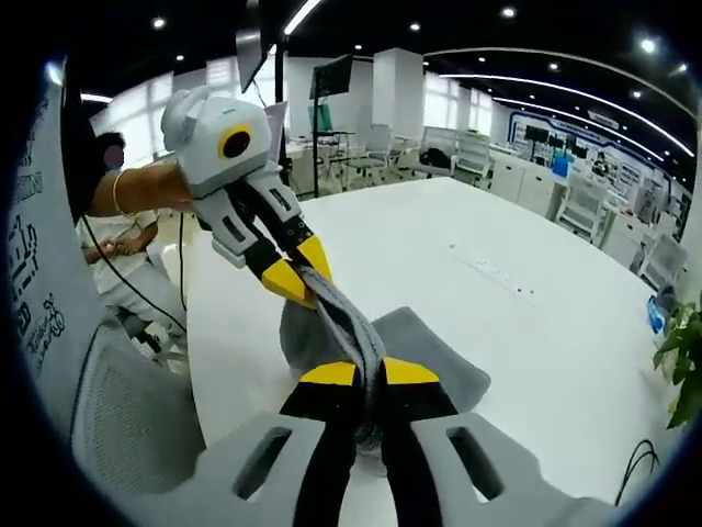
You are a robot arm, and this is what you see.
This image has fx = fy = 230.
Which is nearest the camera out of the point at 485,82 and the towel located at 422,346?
the towel located at 422,346

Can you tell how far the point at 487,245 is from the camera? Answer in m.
around 0.555 m

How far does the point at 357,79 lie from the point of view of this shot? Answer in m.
around 3.980 m

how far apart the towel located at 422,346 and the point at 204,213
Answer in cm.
around 31.2 cm

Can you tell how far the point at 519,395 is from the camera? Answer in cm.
around 22.3 cm

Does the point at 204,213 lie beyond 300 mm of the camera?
no

